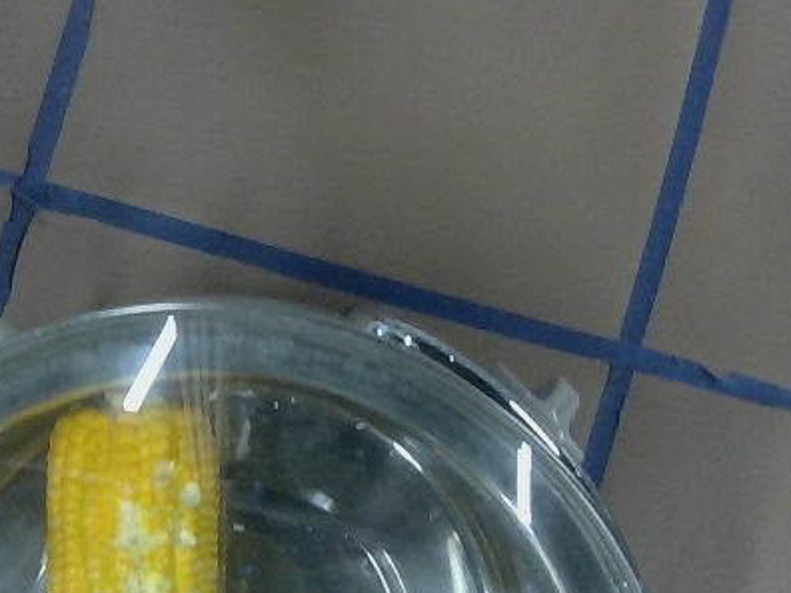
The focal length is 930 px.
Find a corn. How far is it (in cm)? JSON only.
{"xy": [132, 478], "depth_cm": 24.6}
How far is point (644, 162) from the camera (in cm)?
36.6
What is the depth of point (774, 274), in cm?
36.9
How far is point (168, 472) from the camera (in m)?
0.25
